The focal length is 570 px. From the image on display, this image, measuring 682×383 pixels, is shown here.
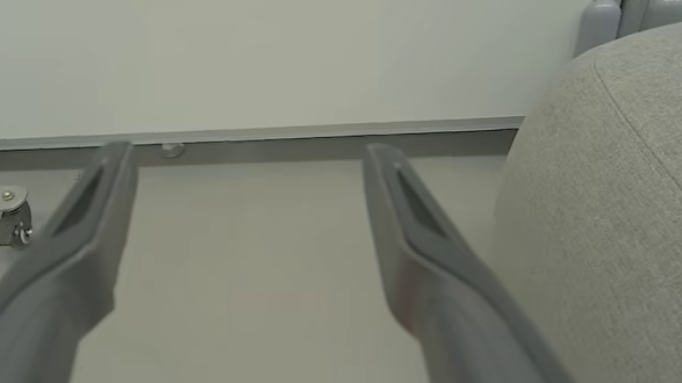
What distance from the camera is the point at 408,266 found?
0.297 feet

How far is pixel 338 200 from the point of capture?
79.0 cm

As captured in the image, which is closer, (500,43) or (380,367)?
(380,367)

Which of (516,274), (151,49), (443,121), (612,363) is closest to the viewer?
(612,363)

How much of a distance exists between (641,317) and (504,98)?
0.479 m

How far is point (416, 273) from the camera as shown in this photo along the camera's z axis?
0.090 metres

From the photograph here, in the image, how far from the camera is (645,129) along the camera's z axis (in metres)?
0.359

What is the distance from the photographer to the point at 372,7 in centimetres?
66.6

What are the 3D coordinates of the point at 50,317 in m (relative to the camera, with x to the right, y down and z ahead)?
(-0.037, 0.017, 0.071)

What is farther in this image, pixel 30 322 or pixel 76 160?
pixel 76 160

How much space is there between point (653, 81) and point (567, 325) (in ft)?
0.513

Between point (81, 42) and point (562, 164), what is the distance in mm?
572

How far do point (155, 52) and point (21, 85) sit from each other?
0.209 metres

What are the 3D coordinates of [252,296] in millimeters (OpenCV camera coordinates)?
(-103, 121, 678)

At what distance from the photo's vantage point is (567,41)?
706 mm

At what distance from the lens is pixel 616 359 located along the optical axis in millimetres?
329

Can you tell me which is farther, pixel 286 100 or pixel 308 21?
pixel 286 100

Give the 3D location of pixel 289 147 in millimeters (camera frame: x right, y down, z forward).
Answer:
(-77, -66, 874)

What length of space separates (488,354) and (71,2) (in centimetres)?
70.8

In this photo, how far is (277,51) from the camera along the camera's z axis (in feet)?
2.296

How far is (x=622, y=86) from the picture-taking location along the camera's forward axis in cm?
39.1

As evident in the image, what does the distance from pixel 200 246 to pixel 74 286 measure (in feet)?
2.209

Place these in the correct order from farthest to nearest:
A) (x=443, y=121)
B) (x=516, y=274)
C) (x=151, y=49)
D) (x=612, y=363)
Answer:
(x=443, y=121) > (x=151, y=49) > (x=516, y=274) > (x=612, y=363)
